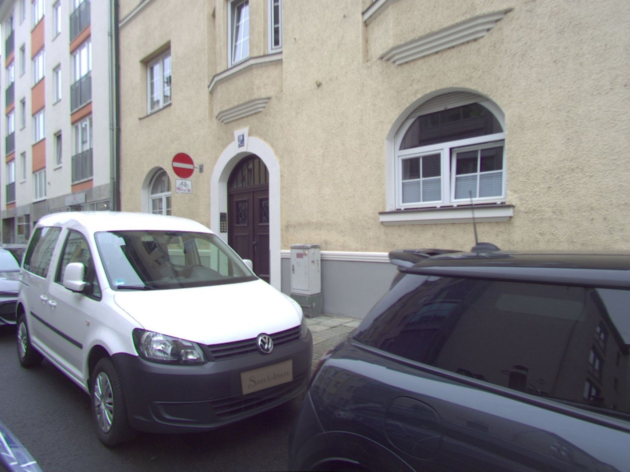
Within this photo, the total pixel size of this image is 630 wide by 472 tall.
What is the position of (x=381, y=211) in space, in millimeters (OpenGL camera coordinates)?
(1011, 374, -6032)

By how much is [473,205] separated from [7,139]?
26.9m

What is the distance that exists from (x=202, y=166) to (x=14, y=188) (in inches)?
732

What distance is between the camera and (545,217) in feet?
15.1

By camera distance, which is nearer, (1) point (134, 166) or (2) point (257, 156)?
(2) point (257, 156)

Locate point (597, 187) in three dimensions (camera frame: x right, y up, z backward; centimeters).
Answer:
(305, 51, -431)

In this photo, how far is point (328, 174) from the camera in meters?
6.75

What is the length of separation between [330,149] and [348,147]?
1.27ft

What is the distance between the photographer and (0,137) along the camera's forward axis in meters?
23.6

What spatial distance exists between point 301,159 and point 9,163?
76.4 feet

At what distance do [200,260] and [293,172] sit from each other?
3.05 m

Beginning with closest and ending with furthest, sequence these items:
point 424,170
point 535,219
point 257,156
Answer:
point 535,219
point 424,170
point 257,156

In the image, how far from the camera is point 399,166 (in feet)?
20.1

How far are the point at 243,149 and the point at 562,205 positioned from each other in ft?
19.2

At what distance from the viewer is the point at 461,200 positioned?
5.52 meters

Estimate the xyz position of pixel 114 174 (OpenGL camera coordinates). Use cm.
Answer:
(-648, 193, -1255)

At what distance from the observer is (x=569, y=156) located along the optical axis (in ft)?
14.7

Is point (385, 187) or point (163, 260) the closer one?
point (163, 260)

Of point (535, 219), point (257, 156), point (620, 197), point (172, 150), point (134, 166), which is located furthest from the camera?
point (134, 166)

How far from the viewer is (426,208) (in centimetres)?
547

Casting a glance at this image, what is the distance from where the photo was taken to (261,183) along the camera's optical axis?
8.12 m

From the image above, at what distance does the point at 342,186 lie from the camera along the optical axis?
6.55 m
